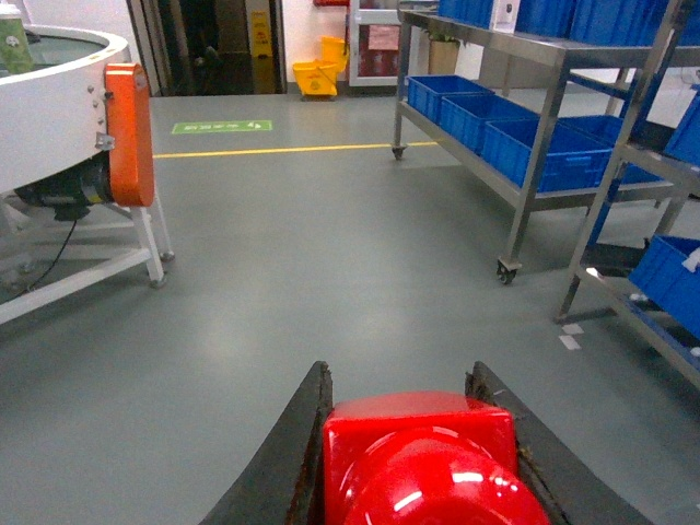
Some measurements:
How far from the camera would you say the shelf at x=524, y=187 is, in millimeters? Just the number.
1607

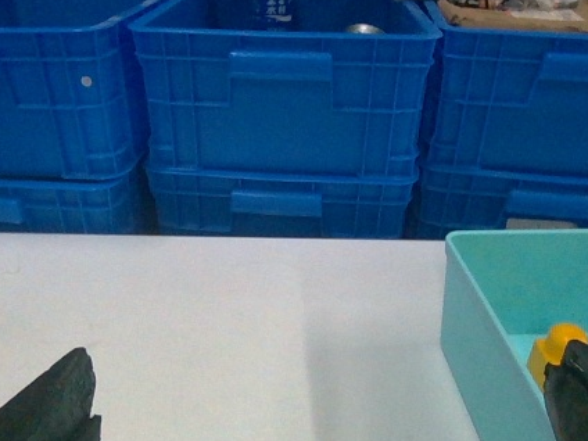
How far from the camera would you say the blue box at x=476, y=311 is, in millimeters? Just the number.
376

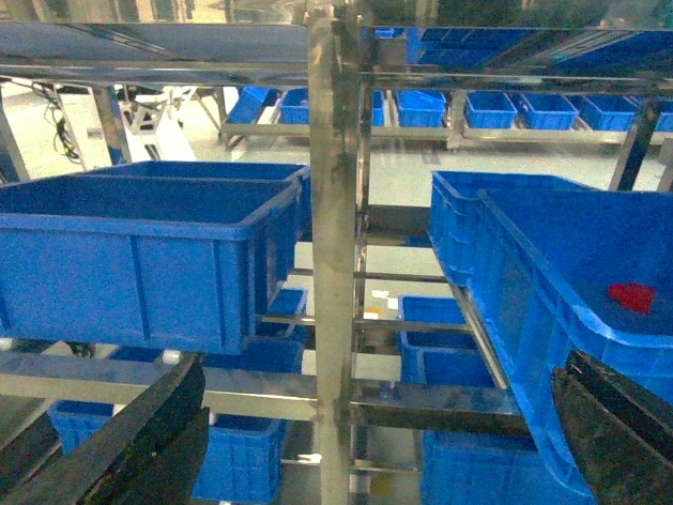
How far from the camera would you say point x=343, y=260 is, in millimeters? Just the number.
387

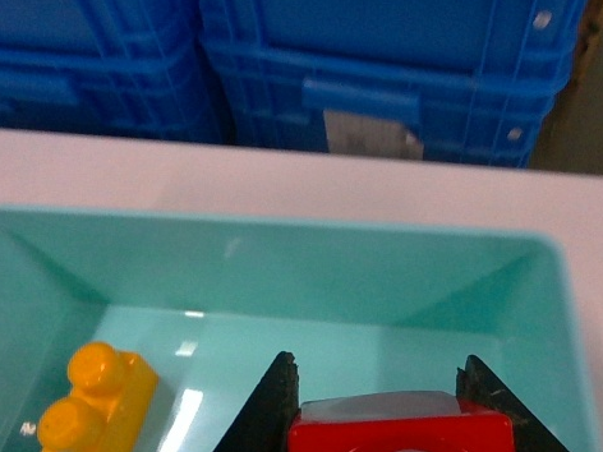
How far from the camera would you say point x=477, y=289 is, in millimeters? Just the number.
281

